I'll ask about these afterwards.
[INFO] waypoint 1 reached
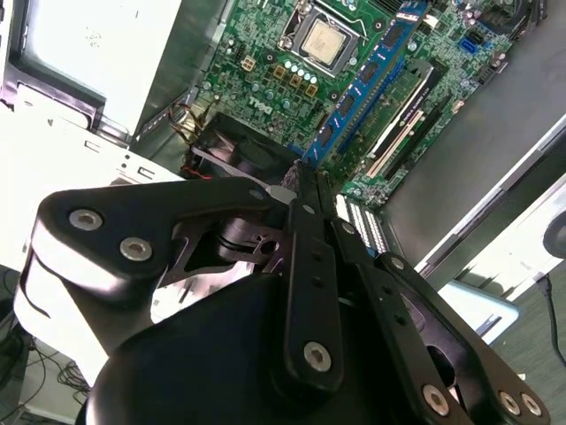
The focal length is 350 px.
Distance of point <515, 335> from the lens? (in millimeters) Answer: 1734 millimetres.
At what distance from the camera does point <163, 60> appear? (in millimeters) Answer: 224 millimetres.
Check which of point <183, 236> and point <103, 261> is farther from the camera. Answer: Point <183, 236>.
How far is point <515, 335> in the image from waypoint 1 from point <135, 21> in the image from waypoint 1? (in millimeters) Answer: 2111 millimetres.
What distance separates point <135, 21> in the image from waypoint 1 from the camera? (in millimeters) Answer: 204 millimetres.
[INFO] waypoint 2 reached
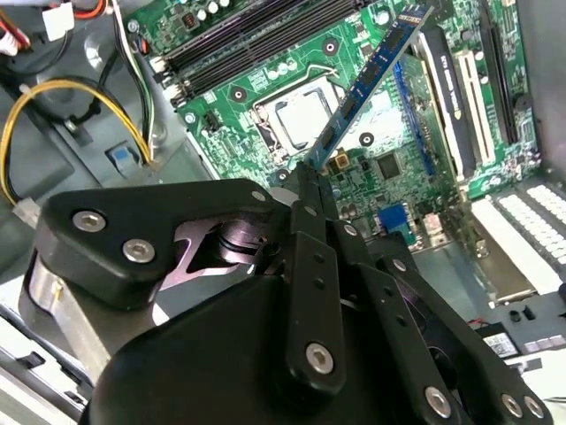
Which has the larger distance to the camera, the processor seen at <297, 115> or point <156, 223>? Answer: The processor seen at <297, 115>.
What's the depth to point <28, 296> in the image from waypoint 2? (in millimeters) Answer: 80 millimetres.
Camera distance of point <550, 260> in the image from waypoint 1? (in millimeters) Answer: 469 millimetres.
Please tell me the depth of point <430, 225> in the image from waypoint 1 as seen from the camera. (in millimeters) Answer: 304 millimetres.
